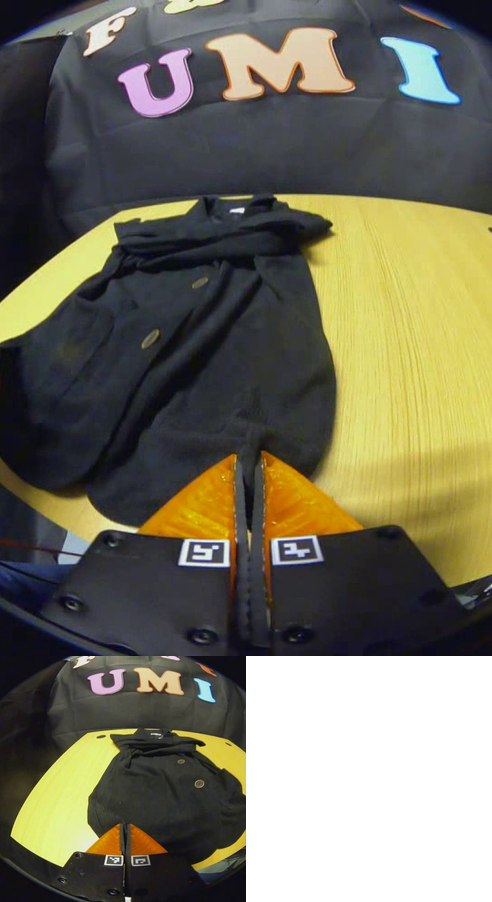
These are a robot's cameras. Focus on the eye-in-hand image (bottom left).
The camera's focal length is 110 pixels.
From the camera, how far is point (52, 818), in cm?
17.4 cm
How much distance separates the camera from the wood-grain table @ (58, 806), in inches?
7.8 in
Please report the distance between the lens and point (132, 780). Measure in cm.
23.3 cm
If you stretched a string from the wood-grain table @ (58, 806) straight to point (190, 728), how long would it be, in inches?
35.2 in
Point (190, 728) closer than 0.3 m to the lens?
no
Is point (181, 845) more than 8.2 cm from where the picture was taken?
yes
